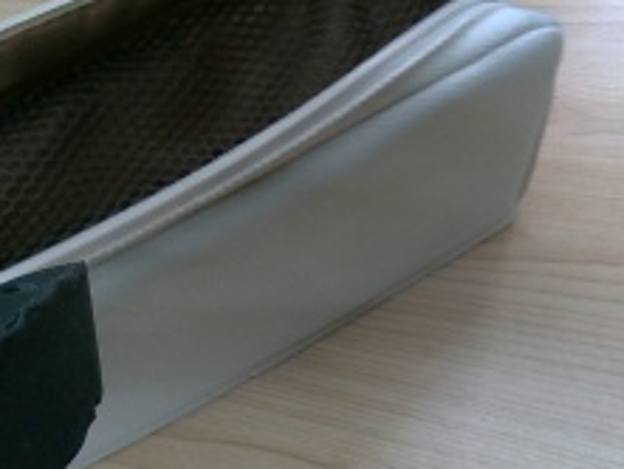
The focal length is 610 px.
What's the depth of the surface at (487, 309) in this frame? Approx. 20.5 centimetres.
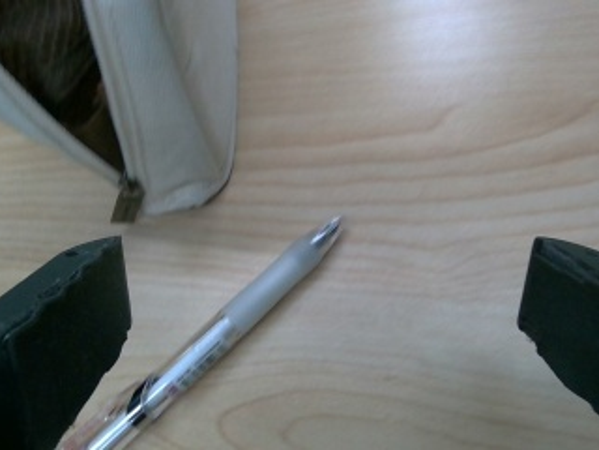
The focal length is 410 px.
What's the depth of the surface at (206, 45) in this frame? Approx. 13.7 centimetres.
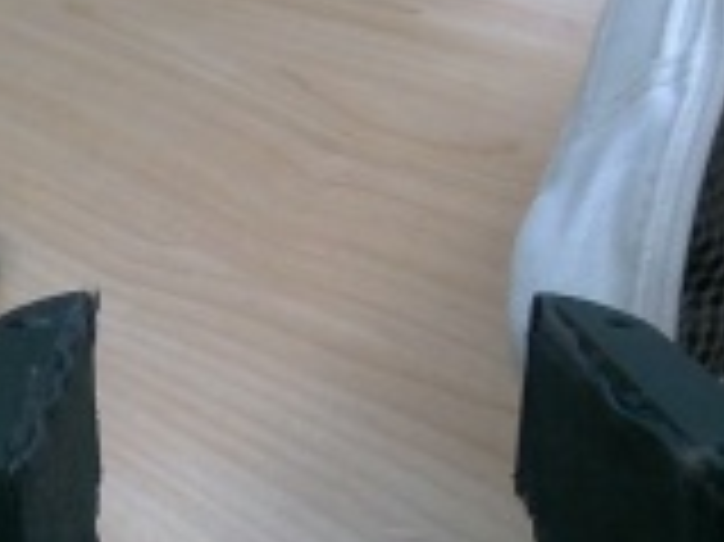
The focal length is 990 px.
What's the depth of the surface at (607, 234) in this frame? Approx. 15.6 centimetres.
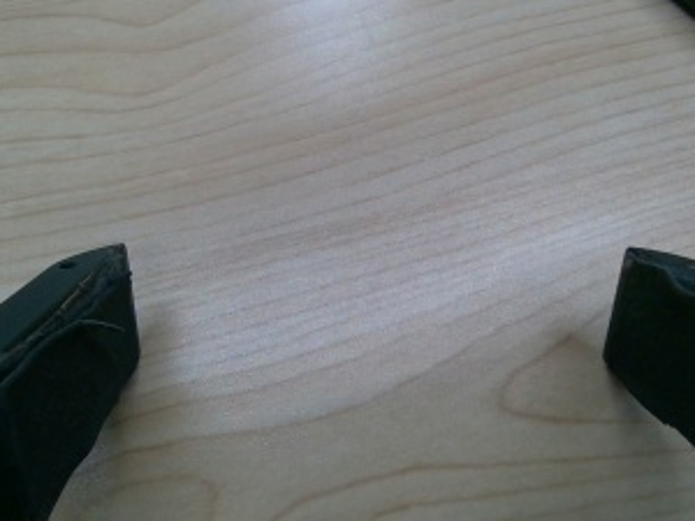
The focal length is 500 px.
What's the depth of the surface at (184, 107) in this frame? Approx. 12.0 centimetres.
